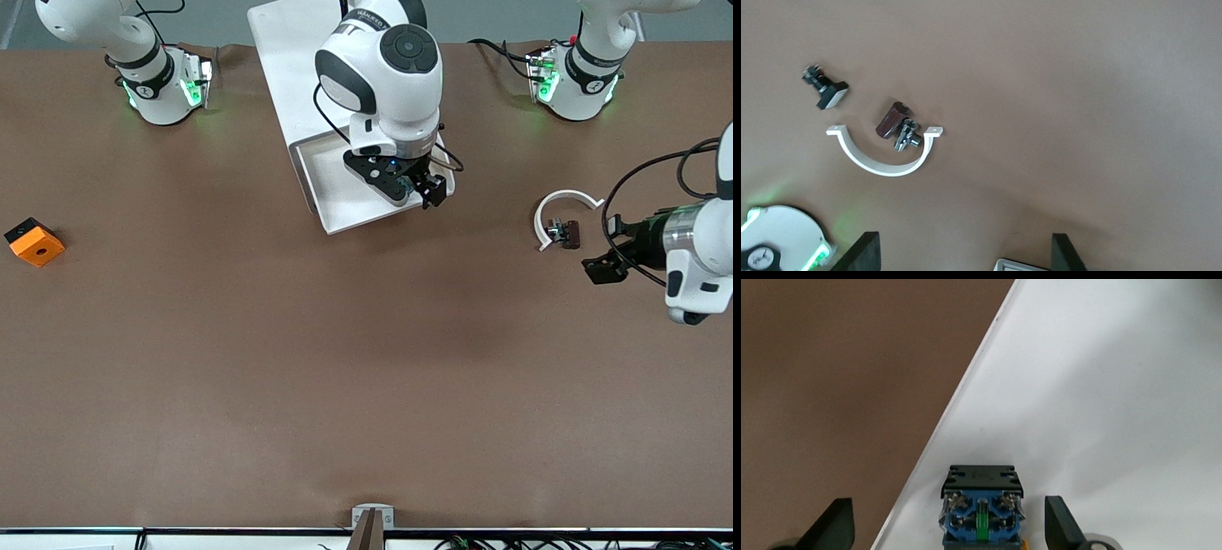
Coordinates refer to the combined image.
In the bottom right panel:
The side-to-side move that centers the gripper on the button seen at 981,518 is 1.6 cm to the right.
